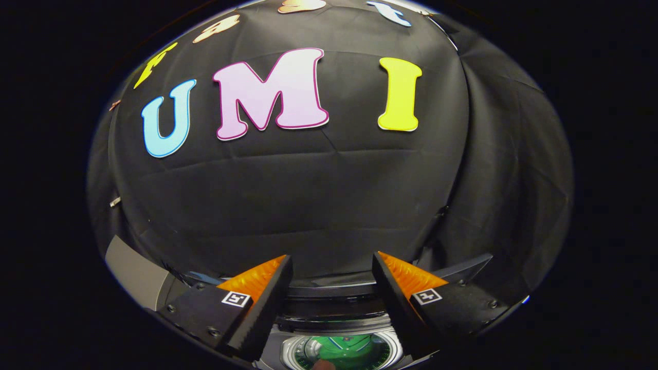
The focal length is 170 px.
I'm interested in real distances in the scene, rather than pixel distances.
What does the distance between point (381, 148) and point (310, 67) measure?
387mm

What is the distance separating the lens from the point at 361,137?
1.620 ft

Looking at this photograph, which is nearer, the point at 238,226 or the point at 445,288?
the point at 445,288

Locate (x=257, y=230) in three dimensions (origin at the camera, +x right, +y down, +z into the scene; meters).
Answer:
(-0.321, 0.210, 0.622)

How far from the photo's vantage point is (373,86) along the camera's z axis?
1.351 ft

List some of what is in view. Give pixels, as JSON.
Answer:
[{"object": "washing machine", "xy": [336, 308]}]

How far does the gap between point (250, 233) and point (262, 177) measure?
12.23 inches

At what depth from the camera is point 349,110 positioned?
17.61 inches

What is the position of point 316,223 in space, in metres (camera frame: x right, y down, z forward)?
(-0.066, 0.160, 0.633)

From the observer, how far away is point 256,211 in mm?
577

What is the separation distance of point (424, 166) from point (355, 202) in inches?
12.30

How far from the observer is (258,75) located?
349mm

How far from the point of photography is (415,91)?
0.422 metres

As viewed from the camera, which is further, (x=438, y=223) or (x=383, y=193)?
(x=438, y=223)

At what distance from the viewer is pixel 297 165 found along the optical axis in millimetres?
516

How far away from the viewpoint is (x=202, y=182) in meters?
0.483

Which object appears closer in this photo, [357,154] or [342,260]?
[357,154]

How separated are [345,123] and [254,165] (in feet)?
1.076
